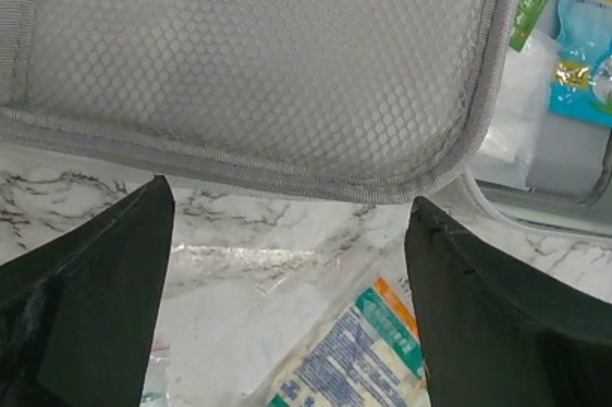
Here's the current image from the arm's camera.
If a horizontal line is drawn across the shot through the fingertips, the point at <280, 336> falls below it.
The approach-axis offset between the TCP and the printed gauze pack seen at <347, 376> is 18 millimeters.
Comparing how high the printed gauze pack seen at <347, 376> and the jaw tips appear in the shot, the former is lower.
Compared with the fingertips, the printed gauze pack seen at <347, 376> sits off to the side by 28 millimeters right.
